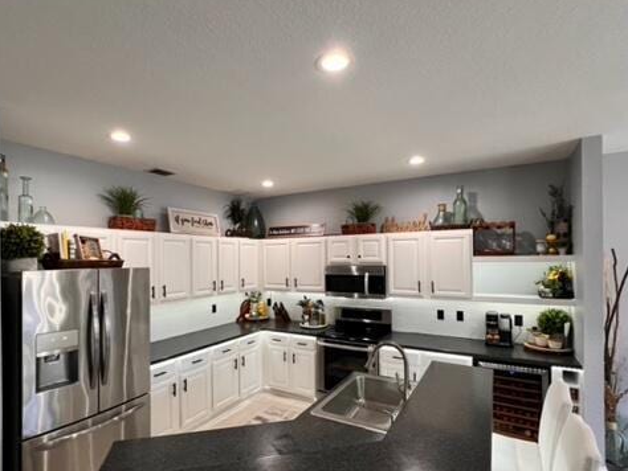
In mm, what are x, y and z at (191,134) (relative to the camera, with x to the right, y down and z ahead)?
(-936, -753, 2651)

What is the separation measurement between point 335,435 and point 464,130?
2.32 m

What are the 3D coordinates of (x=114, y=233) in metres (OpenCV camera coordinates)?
(-1.84, -0.01, 3.11)

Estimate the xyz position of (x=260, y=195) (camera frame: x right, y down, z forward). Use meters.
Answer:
(-0.81, -0.57, 5.17)

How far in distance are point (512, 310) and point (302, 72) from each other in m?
3.33

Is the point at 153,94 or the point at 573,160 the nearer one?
the point at 153,94

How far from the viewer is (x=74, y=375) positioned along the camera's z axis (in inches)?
86.2

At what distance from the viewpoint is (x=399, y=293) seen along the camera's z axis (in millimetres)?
4049

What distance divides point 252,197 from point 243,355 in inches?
91.9

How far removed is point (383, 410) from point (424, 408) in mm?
493

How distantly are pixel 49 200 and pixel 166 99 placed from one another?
5.81 feet

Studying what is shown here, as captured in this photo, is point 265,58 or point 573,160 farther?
point 573,160

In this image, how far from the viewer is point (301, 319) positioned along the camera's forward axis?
4.91 m

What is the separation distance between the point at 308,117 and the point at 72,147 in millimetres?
2049

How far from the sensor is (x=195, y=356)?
3494 mm

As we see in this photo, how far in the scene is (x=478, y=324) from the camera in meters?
3.96

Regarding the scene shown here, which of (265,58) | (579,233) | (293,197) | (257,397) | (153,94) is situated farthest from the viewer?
(293,197)

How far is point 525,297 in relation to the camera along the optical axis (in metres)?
3.51

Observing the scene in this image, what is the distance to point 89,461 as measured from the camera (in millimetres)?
2201

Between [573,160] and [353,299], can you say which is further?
[353,299]

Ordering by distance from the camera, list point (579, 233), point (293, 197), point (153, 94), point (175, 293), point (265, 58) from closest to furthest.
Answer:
point (265, 58)
point (153, 94)
point (579, 233)
point (175, 293)
point (293, 197)

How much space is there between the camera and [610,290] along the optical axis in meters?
3.40

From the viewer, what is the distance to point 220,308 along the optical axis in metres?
4.70
